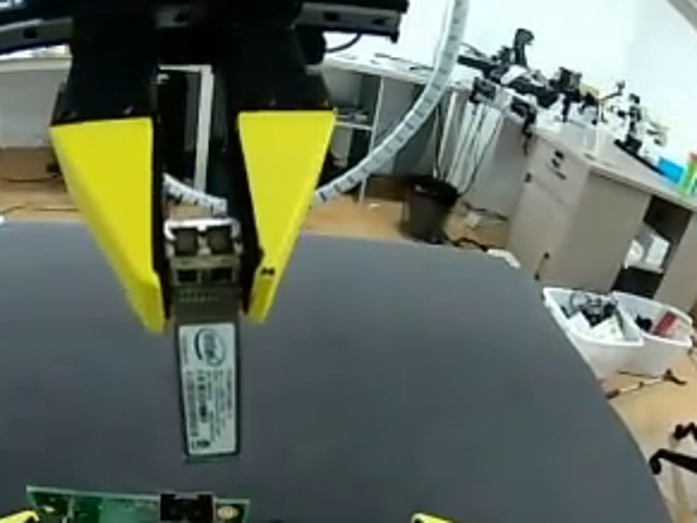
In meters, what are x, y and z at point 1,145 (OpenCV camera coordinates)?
(-1.951, -0.765, 2.382)

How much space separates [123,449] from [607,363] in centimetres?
192.3

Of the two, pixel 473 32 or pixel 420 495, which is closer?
pixel 420 495

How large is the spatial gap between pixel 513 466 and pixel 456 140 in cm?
242.9

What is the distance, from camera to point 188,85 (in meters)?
2.11

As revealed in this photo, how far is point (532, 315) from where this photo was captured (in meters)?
0.56

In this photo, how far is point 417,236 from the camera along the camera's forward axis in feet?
8.08

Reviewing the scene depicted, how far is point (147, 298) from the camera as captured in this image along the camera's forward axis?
4.57 inches

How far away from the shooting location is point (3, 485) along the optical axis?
0.776ft

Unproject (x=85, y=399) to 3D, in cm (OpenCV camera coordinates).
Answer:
(-18.8, 9.8, 31.7)

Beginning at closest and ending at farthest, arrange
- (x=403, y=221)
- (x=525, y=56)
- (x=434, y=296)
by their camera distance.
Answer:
(x=434, y=296) → (x=525, y=56) → (x=403, y=221)

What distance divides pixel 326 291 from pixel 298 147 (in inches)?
14.78

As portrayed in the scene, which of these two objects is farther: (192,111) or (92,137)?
(192,111)

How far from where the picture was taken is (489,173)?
2.48 m

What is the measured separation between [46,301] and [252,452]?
0.801 feet

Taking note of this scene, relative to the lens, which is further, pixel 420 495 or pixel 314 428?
pixel 314 428

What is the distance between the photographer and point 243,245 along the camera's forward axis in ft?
0.41

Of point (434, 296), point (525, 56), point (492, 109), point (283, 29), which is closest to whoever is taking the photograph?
point (283, 29)

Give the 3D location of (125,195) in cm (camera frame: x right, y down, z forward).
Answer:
(-5.4, -1.8, 11.7)

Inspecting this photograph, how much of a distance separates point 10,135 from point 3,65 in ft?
2.43

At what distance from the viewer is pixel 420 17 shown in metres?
2.66

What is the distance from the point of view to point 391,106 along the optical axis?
2700mm

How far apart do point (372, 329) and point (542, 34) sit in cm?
298.1
